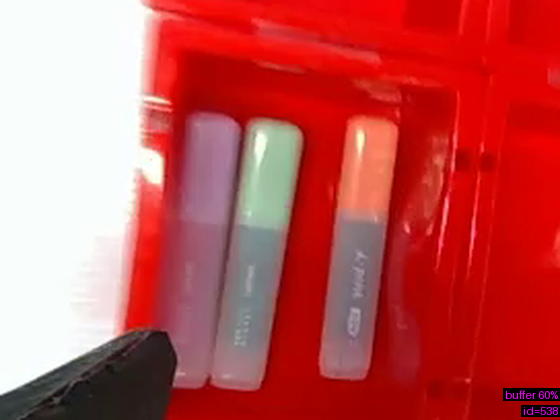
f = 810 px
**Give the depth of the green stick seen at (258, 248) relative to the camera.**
35.4 centimetres

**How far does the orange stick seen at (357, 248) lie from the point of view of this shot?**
36.0 centimetres

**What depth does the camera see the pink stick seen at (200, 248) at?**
35.1 centimetres

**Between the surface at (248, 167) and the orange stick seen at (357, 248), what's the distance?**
5.9 centimetres

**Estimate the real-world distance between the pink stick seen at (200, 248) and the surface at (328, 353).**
7.4 centimetres

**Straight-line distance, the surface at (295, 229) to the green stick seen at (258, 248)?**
2.2 centimetres

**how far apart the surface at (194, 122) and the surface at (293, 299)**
8.9 centimetres

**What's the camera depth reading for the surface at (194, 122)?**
34.6 centimetres

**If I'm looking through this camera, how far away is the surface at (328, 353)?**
36.5 centimetres

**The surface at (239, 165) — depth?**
35.6 centimetres

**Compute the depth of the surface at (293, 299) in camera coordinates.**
36.8 centimetres

